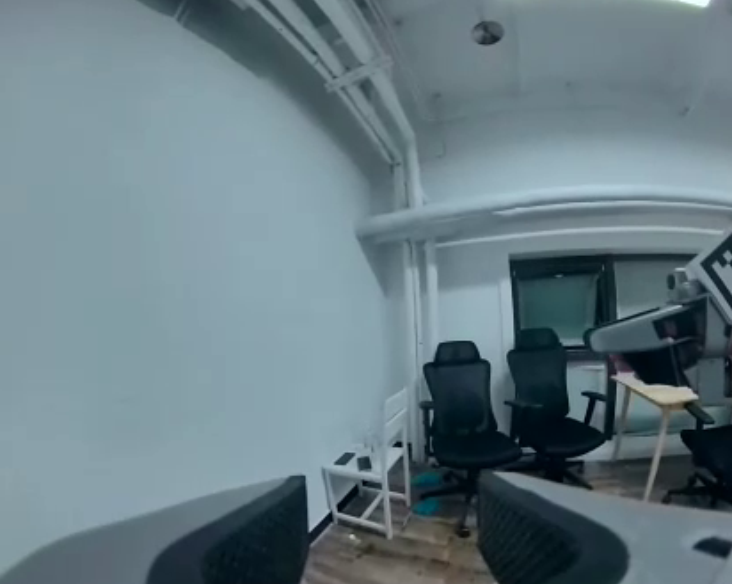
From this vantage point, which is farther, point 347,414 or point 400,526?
point 347,414

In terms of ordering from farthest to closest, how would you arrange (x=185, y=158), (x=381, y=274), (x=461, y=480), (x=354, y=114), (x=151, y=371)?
(x=381, y=274) → (x=354, y=114) → (x=461, y=480) → (x=185, y=158) → (x=151, y=371)

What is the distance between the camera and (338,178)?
2.079m

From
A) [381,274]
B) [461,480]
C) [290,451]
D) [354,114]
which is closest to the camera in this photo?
[290,451]

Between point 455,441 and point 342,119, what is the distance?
2.728m

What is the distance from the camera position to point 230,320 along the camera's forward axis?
1.097 metres

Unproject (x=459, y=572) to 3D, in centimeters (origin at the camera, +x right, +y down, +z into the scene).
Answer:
(43.8, 136.9, 80.8)

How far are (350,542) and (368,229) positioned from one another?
7.353 feet

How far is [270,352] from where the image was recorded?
1.266 metres

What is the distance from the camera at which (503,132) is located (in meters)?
2.210

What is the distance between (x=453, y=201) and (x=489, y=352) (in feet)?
4.288

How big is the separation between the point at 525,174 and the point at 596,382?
2051 mm

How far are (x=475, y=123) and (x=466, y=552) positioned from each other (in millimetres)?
3392

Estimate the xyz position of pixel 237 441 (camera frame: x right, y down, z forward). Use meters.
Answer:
(-0.573, 0.613, 0.982)

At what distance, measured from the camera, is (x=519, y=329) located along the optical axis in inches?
90.39

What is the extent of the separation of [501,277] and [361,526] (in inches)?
89.38

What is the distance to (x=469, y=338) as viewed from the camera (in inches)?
88.75

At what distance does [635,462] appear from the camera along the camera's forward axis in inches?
51.26

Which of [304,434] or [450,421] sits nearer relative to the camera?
[304,434]

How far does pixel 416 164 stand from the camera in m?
2.121

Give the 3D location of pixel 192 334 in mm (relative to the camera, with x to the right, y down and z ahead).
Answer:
(-661, 137, 932)

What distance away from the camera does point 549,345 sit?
184.3 centimetres

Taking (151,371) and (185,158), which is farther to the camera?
(185,158)
